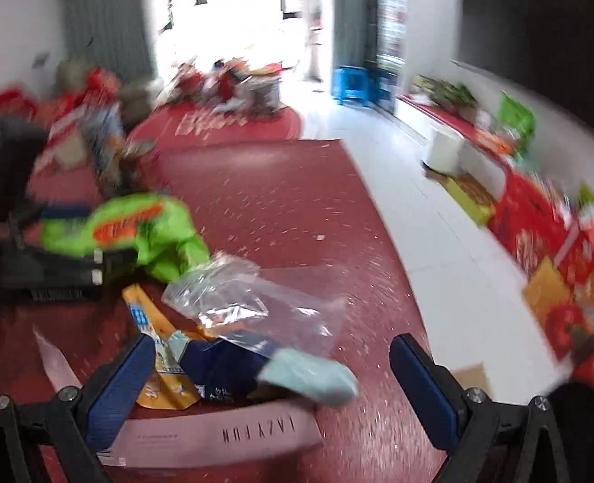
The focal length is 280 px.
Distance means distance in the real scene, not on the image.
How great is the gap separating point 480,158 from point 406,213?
0.687 m

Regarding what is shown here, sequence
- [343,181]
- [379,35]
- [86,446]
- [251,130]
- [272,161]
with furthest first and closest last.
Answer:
[379,35], [251,130], [272,161], [343,181], [86,446]

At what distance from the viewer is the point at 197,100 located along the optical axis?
1.205 meters

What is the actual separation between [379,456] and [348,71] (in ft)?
10.252

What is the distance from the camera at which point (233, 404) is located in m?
0.151

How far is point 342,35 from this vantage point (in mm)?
2474

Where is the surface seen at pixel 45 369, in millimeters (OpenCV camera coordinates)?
(-227, 115, 155)

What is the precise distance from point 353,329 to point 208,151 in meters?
0.400

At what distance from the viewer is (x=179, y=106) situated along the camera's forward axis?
1.194 meters

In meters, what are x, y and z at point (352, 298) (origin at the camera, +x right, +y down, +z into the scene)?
(0.049, 0.050, 0.240)

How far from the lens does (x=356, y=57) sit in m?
2.602

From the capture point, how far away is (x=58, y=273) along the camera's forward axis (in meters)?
0.114

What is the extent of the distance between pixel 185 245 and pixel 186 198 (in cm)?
15.0

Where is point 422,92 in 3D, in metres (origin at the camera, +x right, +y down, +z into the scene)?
(1.097, -1.282, 1.972)

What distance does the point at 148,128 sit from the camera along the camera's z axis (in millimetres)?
967

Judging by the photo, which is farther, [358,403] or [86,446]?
[358,403]

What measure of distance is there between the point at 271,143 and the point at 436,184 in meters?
1.354

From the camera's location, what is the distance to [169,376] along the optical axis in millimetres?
156

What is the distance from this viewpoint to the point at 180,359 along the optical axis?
0.515 feet

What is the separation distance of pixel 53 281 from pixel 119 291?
130 mm

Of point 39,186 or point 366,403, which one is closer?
point 366,403

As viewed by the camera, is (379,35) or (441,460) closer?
(441,460)

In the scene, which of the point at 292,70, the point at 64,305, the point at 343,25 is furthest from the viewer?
the point at 292,70
